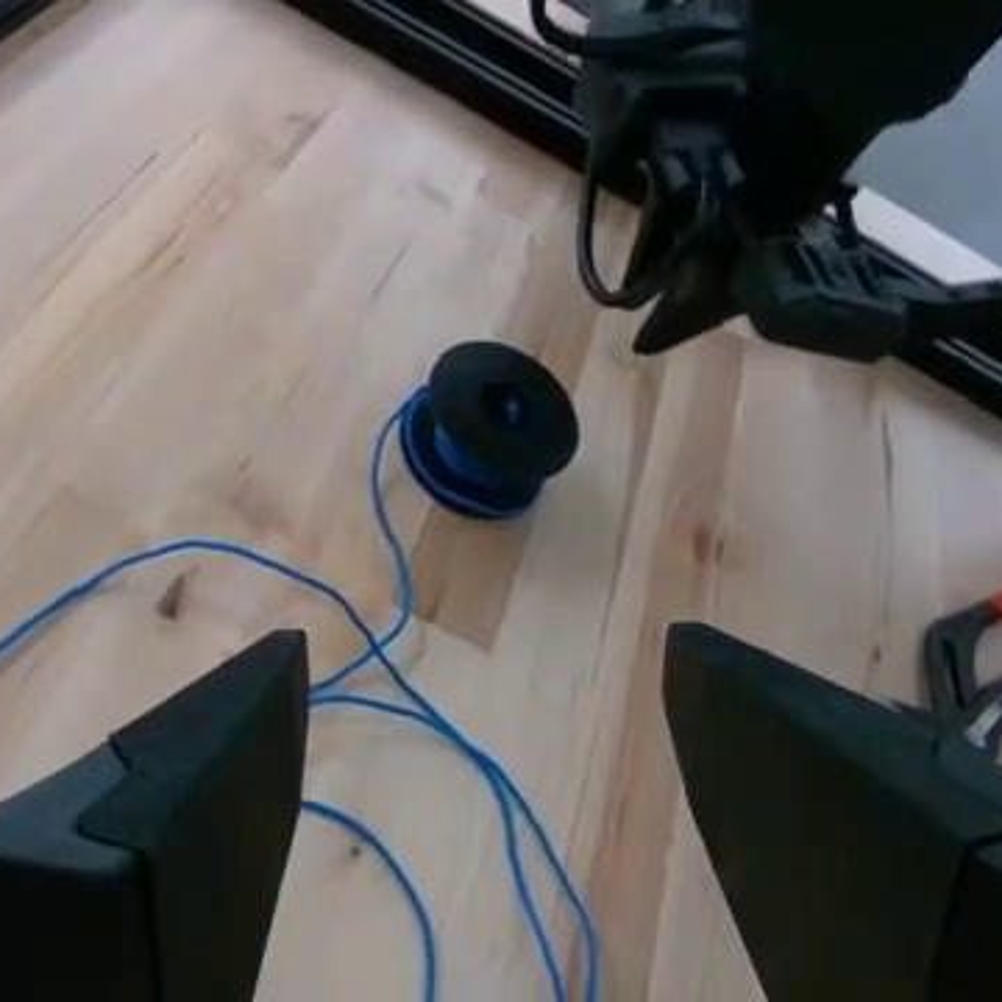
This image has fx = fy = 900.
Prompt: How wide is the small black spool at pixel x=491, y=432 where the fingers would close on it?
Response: 2.3 in.

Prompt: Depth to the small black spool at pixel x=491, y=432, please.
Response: 14.0 in.

